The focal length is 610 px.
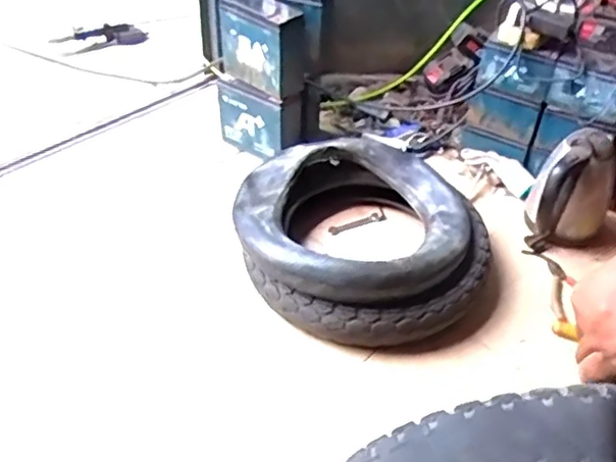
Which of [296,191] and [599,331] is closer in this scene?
[599,331]

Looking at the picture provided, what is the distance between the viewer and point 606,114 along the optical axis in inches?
46.82

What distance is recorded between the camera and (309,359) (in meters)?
1.158

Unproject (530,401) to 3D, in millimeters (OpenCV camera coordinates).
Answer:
(169, 129, 449)

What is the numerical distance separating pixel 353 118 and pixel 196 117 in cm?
41.1

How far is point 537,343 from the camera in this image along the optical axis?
1.019m

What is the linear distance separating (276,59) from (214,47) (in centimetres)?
35.4

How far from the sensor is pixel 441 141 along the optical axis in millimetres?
1440

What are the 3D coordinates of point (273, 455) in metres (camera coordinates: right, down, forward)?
(-0.055, 0.375, 1.030)

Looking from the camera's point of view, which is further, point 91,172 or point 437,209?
point 91,172

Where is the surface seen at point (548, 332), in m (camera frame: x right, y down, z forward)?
(0.419, 0.178, 1.031)

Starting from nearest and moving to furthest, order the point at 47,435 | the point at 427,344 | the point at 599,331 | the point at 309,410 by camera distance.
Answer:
the point at 599,331, the point at 47,435, the point at 427,344, the point at 309,410

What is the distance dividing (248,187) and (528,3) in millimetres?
705

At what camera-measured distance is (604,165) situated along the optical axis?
1095 millimetres

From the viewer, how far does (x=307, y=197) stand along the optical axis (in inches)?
46.79

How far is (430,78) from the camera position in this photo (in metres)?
1.478

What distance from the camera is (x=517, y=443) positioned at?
1.418ft

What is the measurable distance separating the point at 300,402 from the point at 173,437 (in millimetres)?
233

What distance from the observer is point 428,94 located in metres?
1.488

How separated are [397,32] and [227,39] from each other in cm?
46.0

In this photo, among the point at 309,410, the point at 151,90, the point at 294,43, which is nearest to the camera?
the point at 309,410

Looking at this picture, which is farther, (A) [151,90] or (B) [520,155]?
(A) [151,90]

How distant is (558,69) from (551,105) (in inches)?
2.96
